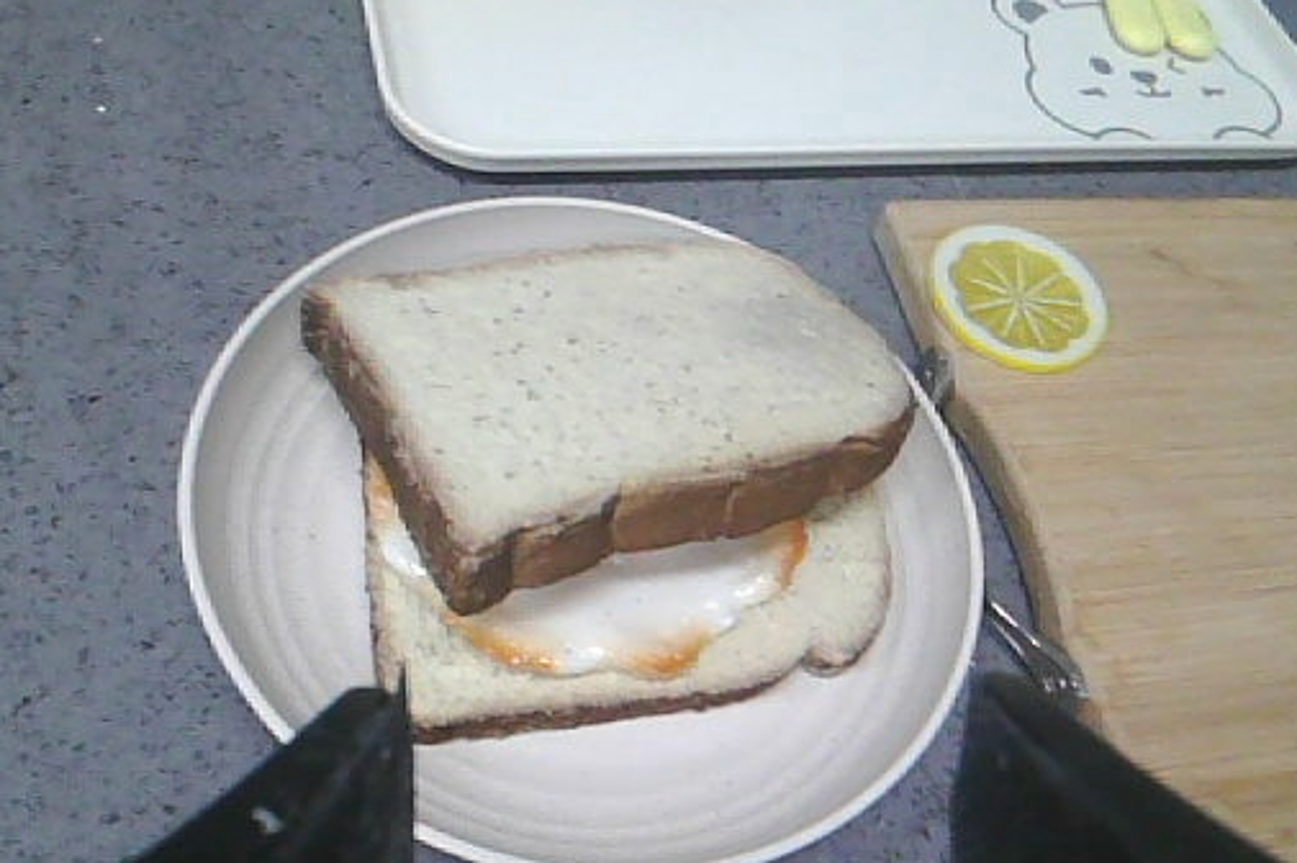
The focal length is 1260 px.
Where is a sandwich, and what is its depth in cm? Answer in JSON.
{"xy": [630, 445], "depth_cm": 28.4}
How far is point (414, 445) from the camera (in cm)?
27.5
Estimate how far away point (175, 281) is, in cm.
35.6
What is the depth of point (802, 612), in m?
0.316
